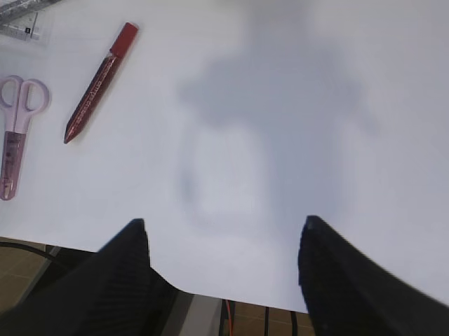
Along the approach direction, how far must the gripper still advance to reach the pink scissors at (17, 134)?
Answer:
225 mm
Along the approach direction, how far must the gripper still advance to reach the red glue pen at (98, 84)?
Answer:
230 mm
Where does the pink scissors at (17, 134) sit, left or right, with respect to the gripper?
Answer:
left
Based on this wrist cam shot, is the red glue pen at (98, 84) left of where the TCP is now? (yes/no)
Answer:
yes
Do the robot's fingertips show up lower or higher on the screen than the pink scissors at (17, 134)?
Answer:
lower
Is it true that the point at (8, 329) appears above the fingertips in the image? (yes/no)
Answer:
no
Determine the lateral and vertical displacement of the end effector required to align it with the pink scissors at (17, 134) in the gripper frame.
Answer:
197 mm to the left, 49 mm down
